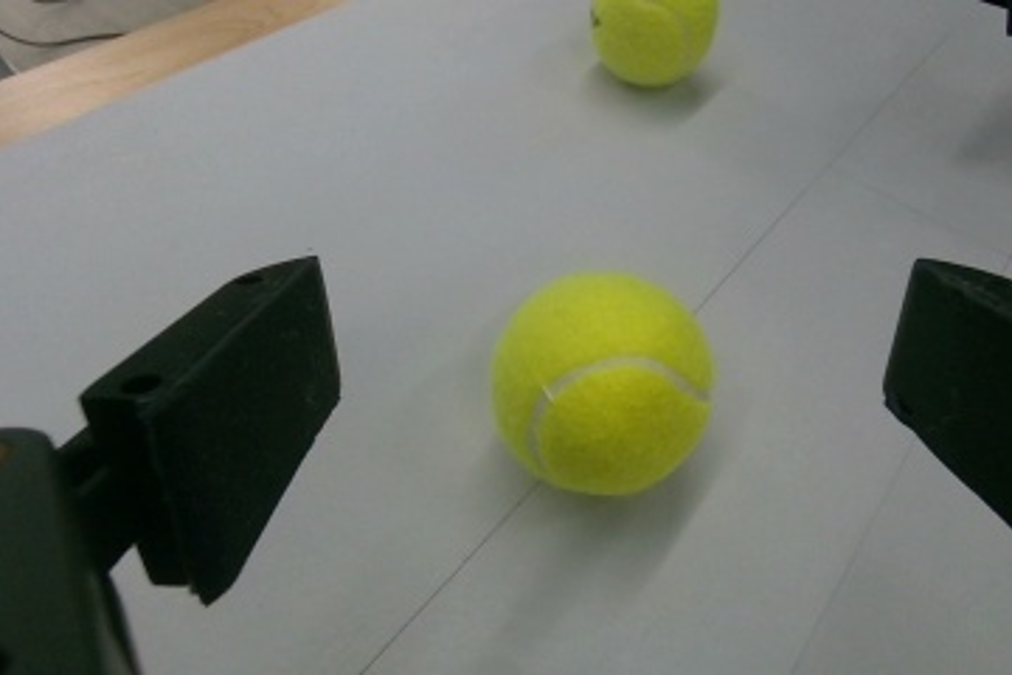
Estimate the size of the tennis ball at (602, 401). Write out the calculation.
Actual size ≈ 6.1 cm
Edges: (602, 274), (602, 493)
Apparent size = 493 - 274 = 219 px
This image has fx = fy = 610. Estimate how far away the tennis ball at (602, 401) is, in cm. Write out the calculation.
Distance = focal length × actual size / apparent size = 610 × 6.1 / 219 = 17.0 cm
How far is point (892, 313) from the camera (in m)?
0.252
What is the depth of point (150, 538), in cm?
6.4
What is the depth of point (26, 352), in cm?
21.8
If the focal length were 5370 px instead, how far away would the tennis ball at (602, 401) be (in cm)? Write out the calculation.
Distance = focal length × actual size / apparent size = 5370 × 6.1 / 219 = 149.6 cm
